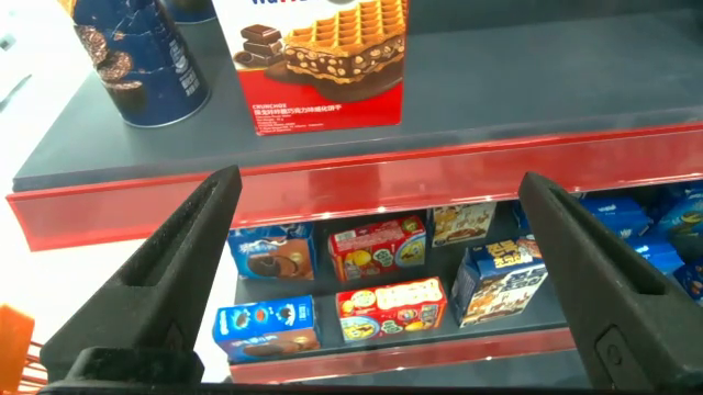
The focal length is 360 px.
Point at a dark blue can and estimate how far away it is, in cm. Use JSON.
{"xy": [149, 75], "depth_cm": 22.6}
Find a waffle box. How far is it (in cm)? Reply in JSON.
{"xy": [319, 48], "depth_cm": 19.2}
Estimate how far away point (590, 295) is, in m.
0.09
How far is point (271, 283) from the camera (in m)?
0.60
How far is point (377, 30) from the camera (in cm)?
18.5
